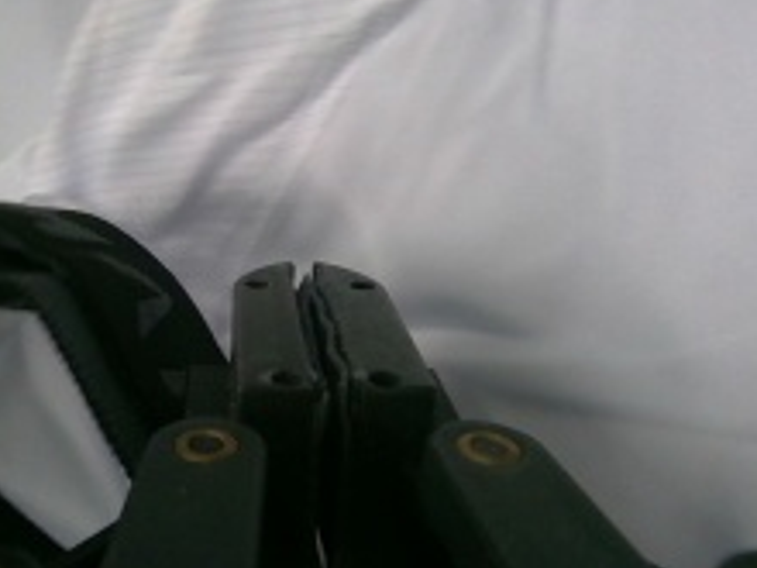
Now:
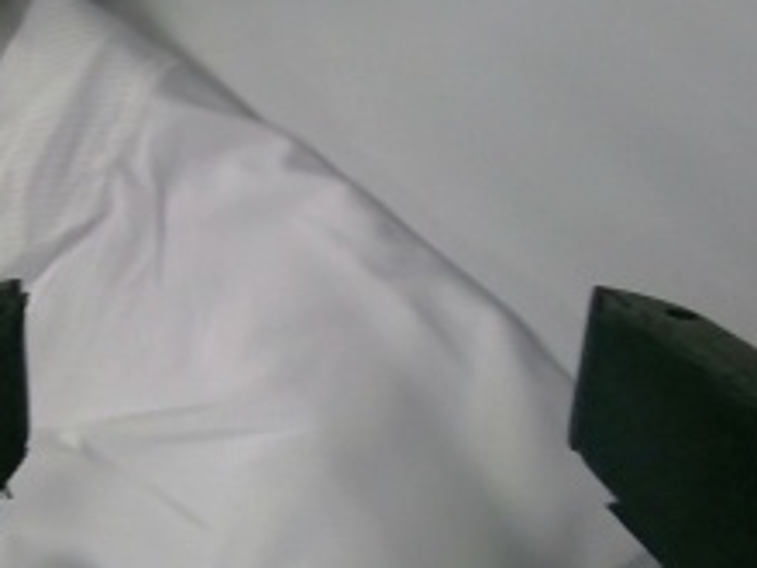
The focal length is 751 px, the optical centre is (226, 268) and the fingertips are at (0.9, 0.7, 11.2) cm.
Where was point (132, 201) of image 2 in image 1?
out of view
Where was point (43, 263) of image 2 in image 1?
[329, 68]
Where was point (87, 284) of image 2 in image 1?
[407, 102]
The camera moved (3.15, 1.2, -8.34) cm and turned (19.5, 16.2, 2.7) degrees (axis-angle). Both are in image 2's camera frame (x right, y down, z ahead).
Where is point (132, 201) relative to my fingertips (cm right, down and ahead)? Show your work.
Same point in image 1: out of view, so can't triangulate
Estimated depth ≈ 21.1 cm
Right of the camera = (x - centre x) × depth / focal length = (132 - 226) × 21.1 / 751 = -2.6 cm
Down from the camera = (y - centre y) × depth / focal length = (201 - 268) × 21.1 / 751 = -1.9 cm
From the fingertips = (right, down, depth) - fingertips = (-2.6, -1.9, 21.1) - (0.9, 0.7, 11.2) = (-3.5, -2.6, 9.9) cm
Between the fingers? no
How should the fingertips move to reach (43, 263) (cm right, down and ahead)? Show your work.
Same point in image 1: (329, 68)
Lens distortion: small
Corrected for the turn = (329, 68) rotated by (-19.5, -16.2, -2.7) degrees = (110, 330)
Shift in x = 110 - 43 = 67 px
Pixels from centre = 110 - 226 = -116 px
Depth = (focal length × move right - pixels from centre × move ahead) / shift = (751 × 3.15 - (-116) × (-8.34)) / 67 = (2365.65 - 967.44) / 67 = 1398.21 / 67 = 20.9 cm
Right of the camera = (x - centre x) × depth / focal length = (43 - 226) × 20.9 / 751 = -5.1 cm
Down from the camera = (y - centre y) × depth / focal length = (263 - 268) × 20.9 / 751 = -0.1 cm
From the fingertips = (right, down, depth) - fingertips = (-5.1, -0.1, 20.9) - (0.9, 0.7, 11.2) = (-6.0, -0.8, 9.7) cm
Between the fingers? no
